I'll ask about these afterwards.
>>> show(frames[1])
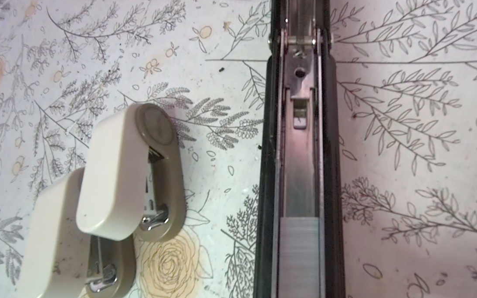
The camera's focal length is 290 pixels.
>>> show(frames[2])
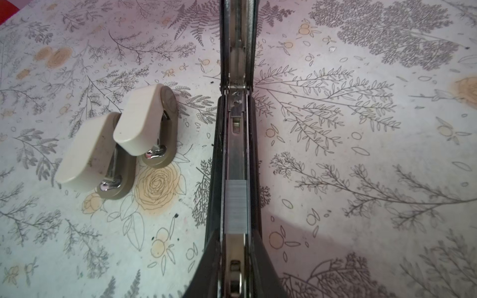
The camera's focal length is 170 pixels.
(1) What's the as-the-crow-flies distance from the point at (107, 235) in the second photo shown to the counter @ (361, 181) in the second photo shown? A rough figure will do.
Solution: 19 cm or so.
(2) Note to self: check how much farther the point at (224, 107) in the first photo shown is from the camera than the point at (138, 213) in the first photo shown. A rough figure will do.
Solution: Estimated 3 cm.
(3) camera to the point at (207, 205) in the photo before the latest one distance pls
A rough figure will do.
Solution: The depth is 16 cm.
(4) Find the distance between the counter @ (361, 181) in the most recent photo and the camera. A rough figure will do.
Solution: The counter @ (361, 181) in the most recent photo sits about 11 cm away.
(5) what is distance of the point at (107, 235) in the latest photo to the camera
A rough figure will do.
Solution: 13 cm.
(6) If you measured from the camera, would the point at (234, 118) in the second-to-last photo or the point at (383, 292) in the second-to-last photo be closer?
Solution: Going with the point at (383, 292) in the second-to-last photo.
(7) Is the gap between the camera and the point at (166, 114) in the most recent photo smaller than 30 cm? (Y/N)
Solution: Y
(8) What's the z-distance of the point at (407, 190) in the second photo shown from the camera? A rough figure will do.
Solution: I'd estimate 11 cm.
